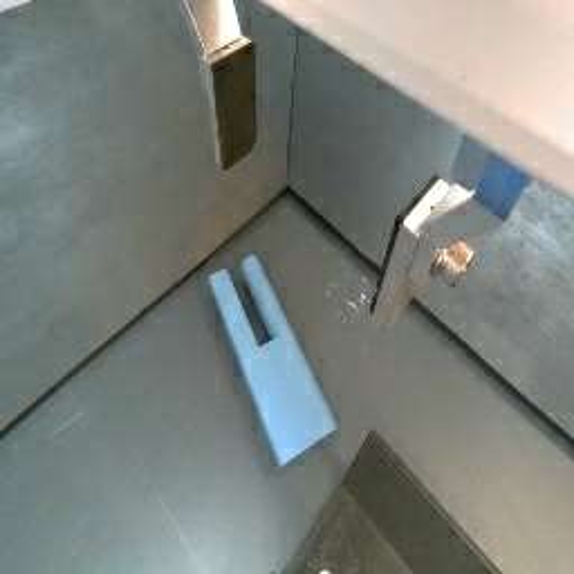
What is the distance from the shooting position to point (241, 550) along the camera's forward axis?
24.7cm

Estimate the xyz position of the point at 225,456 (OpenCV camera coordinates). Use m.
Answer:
(-0.043, 0.099, 0.277)

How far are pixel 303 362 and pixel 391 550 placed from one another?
120 mm

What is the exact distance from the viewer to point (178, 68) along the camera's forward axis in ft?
1.108

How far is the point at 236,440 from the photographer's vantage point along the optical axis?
0.927ft

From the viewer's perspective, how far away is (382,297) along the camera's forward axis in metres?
0.131

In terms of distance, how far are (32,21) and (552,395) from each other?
0.474 m

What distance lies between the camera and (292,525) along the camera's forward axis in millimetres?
254

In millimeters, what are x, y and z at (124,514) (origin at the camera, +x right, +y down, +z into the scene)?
(-115, 124, 257)

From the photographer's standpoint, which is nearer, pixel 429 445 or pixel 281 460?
pixel 281 460

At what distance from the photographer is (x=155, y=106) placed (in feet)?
1.080

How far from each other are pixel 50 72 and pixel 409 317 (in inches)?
13.86

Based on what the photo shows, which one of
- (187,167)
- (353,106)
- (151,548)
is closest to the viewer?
(151,548)

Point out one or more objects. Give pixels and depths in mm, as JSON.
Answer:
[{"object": "flat-lying bar", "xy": [272, 359], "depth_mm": 295}]

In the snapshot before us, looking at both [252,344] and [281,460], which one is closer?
[281,460]

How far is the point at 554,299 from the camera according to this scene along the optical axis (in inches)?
11.16

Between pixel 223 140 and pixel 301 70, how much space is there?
0.286 meters

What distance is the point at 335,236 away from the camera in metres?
0.387
